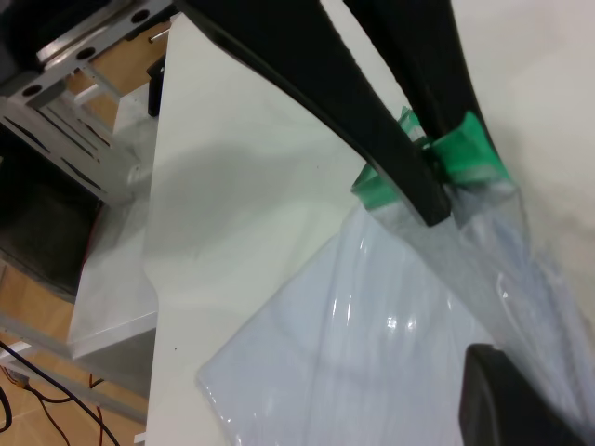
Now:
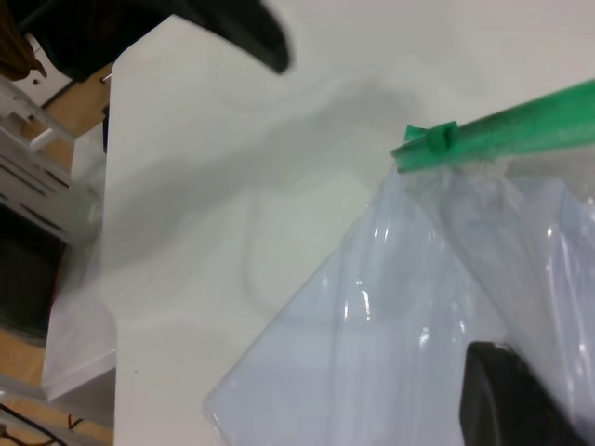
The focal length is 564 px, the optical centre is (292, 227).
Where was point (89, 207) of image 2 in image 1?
[129, 168]
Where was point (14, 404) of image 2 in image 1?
[34, 356]
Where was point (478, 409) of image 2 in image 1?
on the gripper
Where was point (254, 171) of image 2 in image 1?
[316, 152]
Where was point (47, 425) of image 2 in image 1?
[66, 381]
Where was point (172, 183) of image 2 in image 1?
[226, 155]
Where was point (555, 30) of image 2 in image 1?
out of view
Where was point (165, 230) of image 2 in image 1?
[216, 205]
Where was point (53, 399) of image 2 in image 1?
[78, 357]
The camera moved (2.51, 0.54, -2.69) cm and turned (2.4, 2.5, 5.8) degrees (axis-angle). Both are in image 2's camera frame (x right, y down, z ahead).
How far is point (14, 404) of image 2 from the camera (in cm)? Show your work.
Same point in image 1: (34, 356)
Lens distortion: small
With the camera's turn undone = (34, 356) rotated by (-2.4, -2.5, -5.8) degrees = (17, 412)
Disparity in y = 412 − 404 = 8 px, too small to triangulate
Depth ≈ 93.9 cm
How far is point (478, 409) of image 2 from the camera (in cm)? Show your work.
Same point in image 1: it moves with the camera, so can't triangulate
Depth ≈ 10.3 cm
